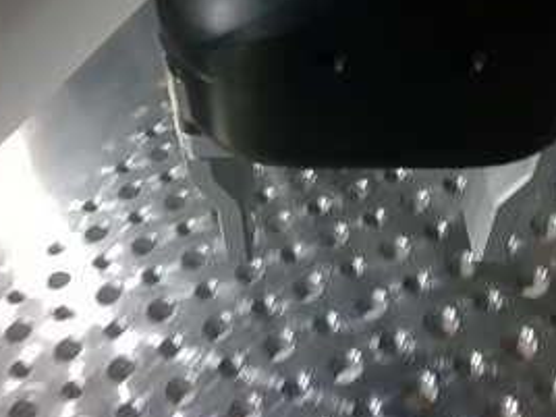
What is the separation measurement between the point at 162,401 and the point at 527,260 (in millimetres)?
109

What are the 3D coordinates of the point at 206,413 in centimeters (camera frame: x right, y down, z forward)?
(-1.9, 5.4, 16.6)

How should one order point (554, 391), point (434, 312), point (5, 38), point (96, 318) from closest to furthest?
point (554, 391)
point (434, 312)
point (96, 318)
point (5, 38)

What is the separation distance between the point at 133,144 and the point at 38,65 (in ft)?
0.351

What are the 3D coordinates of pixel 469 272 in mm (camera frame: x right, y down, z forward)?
(55, 18, 178)

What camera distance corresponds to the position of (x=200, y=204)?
220mm

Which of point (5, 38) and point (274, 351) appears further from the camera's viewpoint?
point (5, 38)

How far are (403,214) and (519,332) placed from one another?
0.053 metres

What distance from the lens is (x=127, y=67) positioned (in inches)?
11.37

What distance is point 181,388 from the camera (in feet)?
0.569

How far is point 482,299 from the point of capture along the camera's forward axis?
171mm

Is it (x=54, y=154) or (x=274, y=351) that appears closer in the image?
(x=274, y=351)

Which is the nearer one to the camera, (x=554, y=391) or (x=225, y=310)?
(x=554, y=391)

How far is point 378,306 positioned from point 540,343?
44 mm

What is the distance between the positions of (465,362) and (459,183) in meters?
0.063

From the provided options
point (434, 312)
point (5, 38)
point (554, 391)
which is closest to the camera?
point (554, 391)

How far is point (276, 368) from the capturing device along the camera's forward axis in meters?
0.171

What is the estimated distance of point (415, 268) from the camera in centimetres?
18.2

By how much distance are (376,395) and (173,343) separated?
6.1 cm

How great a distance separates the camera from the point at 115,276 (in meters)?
0.206

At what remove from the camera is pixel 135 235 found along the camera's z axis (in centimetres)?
21.7

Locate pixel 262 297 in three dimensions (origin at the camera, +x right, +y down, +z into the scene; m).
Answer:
(-0.005, 0.027, 0.188)

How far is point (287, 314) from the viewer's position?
18.2cm
